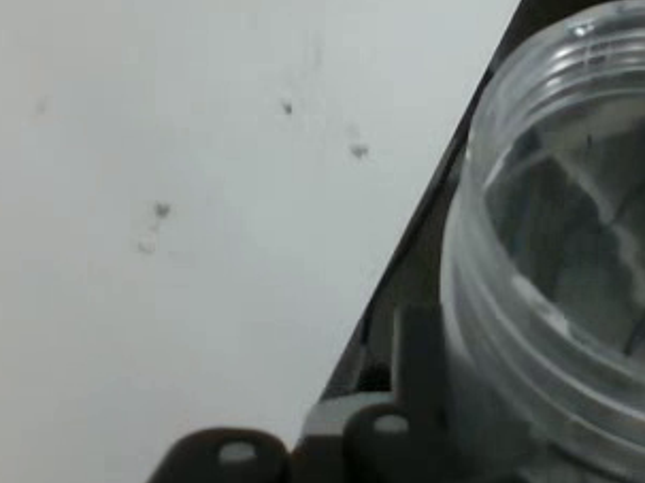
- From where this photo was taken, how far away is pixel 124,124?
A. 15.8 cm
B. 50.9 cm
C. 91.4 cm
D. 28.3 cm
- B
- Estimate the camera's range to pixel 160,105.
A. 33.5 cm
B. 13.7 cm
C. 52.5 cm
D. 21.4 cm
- C
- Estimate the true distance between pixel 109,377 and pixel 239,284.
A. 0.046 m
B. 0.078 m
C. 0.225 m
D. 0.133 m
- B
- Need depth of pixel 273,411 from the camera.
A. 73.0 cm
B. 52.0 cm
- B
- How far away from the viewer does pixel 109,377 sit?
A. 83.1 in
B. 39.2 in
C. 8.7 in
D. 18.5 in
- D
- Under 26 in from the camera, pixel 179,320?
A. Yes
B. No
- A
